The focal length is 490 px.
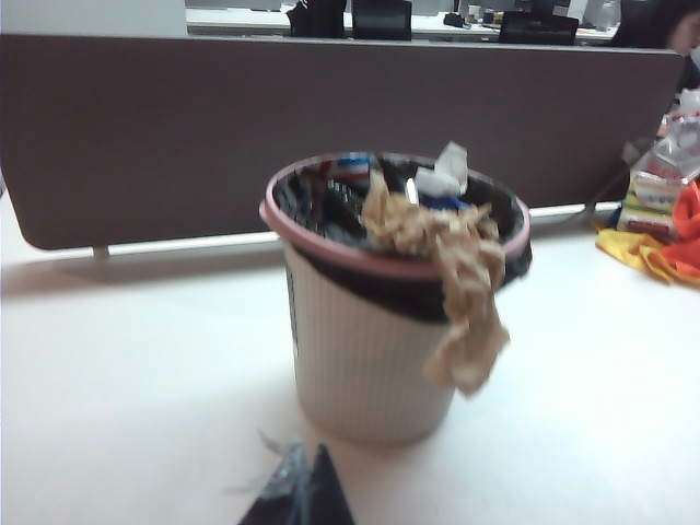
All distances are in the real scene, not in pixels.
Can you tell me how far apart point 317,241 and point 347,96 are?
1.565ft

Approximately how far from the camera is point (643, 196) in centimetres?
98.1

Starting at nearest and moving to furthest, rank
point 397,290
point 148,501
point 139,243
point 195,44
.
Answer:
point 397,290 → point 148,501 → point 195,44 → point 139,243

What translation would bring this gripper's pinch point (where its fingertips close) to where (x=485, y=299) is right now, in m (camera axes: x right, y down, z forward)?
(0.105, -0.011, 0.285)

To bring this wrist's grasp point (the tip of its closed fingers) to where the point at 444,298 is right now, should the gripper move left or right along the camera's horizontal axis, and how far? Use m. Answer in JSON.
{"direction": "right", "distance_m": 0.078}

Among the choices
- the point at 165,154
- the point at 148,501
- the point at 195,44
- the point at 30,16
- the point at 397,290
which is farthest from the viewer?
the point at 30,16

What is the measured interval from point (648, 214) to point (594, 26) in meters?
3.18

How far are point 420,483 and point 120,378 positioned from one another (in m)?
0.37

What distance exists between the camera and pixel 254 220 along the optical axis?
869mm

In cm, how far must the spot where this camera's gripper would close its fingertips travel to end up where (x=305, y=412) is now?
50.6

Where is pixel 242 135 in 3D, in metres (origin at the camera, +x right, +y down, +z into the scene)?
(-0.184, -0.202, 0.781)

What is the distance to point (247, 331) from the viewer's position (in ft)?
2.28

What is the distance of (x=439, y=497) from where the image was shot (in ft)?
1.64

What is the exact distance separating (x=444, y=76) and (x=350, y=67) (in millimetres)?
167

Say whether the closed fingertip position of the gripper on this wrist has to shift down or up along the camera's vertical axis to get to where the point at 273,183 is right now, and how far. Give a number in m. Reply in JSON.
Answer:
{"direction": "up", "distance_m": 0.115}

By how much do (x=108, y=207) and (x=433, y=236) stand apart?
1.971 ft

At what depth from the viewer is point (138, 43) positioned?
671 millimetres

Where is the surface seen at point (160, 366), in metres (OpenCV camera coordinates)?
(-0.250, 0.130, 0.626)

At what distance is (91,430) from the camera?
0.54 meters

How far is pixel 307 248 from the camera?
39.6 cm

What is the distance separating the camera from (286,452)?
20.92 inches

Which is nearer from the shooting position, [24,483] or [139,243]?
[24,483]

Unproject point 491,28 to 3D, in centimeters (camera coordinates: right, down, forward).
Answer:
(90.3, -160.6, 341.2)

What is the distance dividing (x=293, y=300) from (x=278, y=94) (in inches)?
16.46

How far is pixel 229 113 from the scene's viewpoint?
75.6 cm

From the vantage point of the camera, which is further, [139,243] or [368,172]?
[139,243]

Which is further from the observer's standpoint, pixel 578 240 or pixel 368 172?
pixel 578 240
